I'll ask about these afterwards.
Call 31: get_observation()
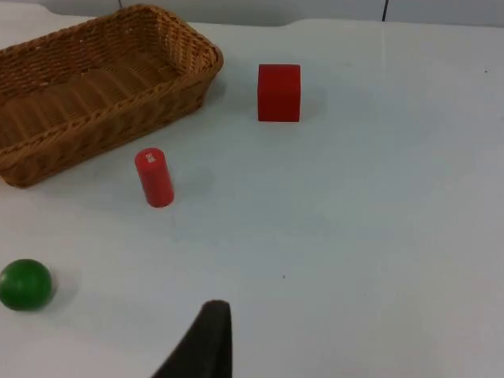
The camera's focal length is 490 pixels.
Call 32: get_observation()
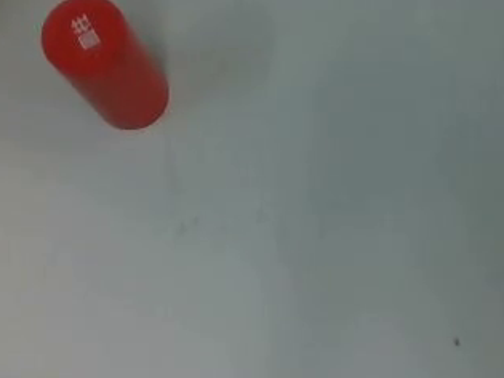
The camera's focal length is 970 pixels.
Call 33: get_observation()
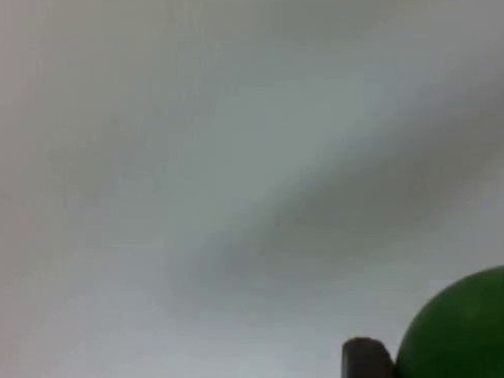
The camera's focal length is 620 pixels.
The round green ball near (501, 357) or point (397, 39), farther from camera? Point (397, 39).
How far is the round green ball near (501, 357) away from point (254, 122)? Around 12.0 cm.
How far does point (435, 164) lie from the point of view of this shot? Around 19.2 cm.
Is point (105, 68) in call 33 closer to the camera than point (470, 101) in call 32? Yes.
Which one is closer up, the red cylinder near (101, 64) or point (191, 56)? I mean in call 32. The red cylinder near (101, 64).
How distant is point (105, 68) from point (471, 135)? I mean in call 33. Around 11.4 cm.
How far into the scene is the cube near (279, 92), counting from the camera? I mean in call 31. Around 55.6 cm.
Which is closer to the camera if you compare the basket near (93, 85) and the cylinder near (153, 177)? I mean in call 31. The cylinder.
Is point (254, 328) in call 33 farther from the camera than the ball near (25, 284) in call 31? No.
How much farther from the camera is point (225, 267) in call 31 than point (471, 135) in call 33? 26.4 cm.
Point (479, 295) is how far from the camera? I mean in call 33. Around 9.6 cm.
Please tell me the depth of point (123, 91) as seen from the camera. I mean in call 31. Around 63.4 cm.
